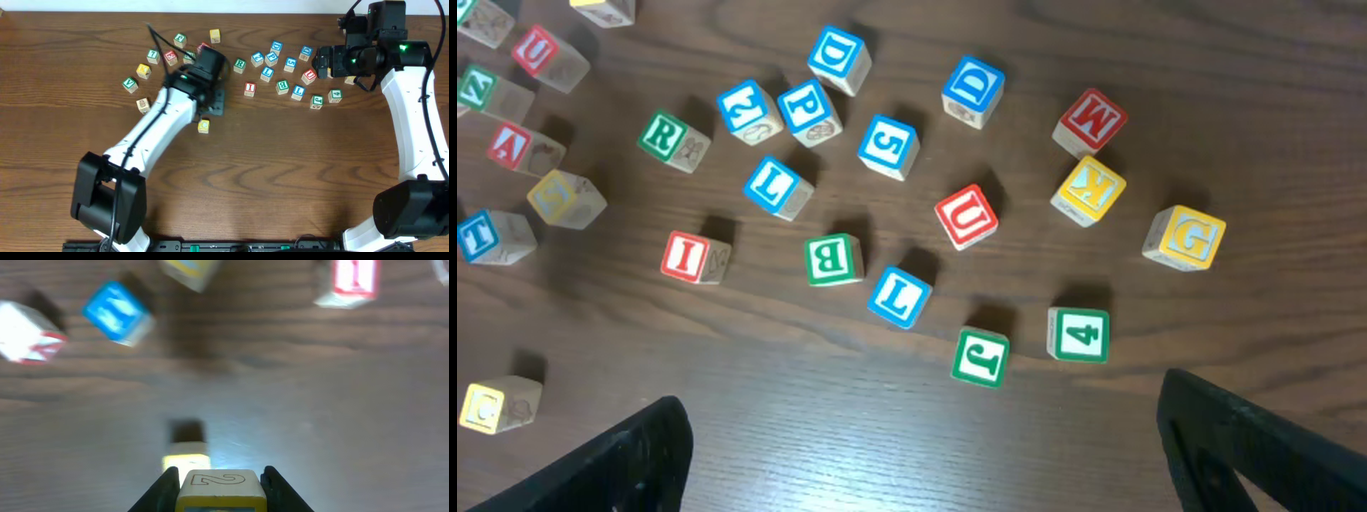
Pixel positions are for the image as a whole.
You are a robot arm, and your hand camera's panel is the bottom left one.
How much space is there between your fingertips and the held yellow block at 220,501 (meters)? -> Approx. 0.024m.
